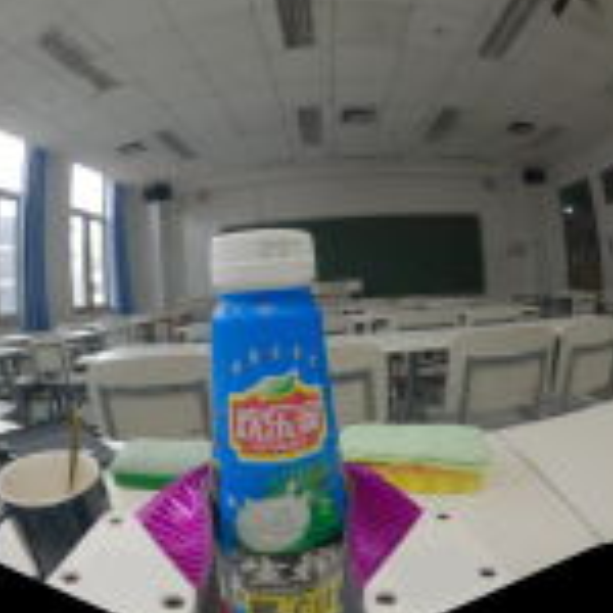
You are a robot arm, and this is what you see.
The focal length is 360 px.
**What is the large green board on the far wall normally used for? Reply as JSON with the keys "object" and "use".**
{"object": "chalkboard", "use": "writing on with chalk"}

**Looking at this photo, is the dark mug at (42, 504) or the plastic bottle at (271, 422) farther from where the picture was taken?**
The dark mug

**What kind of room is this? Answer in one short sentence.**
It is a classroom with rows of pale desks and chairs.

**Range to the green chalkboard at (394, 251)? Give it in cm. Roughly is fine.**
Around 558 cm

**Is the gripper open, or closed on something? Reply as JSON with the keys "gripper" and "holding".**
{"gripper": "closed", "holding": "blue bottle with a white cap"}

